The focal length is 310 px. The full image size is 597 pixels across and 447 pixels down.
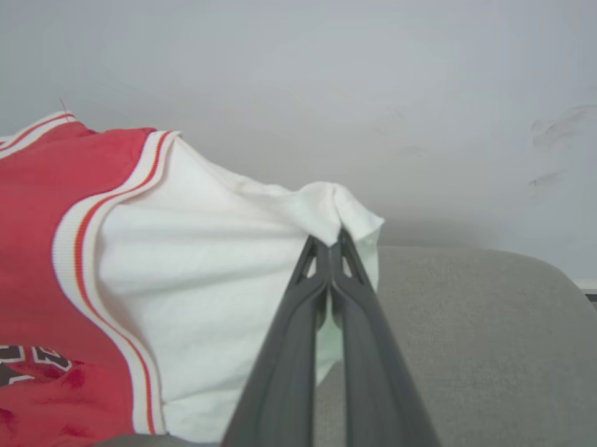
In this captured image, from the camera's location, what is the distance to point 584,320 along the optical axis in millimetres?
295

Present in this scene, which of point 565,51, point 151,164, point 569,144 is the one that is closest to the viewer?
point 151,164

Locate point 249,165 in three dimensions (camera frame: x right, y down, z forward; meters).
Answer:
(-0.075, -0.091, 0.479)

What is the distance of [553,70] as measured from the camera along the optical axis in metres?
0.322

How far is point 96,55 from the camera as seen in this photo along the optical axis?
380mm

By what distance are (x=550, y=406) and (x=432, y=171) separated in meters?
0.320

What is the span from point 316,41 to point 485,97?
8.67 inches

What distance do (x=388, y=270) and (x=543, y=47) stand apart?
12.20 inches

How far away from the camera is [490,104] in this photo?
14.28 inches

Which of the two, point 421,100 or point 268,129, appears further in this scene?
point 268,129

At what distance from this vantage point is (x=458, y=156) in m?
0.424

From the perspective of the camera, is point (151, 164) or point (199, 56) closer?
point (151, 164)

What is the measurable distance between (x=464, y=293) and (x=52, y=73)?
578 millimetres

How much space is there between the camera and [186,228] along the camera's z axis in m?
0.148

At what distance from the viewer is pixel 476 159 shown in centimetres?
42.4

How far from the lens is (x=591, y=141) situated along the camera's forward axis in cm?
37.7

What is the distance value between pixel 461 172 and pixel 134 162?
435mm

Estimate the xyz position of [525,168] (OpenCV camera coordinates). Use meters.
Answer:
(0.341, -0.083, 0.423)

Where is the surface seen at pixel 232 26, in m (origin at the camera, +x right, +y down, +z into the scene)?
(-0.074, -0.220, 0.339)

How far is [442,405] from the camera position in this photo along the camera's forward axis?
0.252 meters

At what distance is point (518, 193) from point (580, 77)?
18.8 cm

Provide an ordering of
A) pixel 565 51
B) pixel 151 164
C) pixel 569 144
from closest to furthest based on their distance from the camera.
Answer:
1. pixel 151 164
2. pixel 565 51
3. pixel 569 144
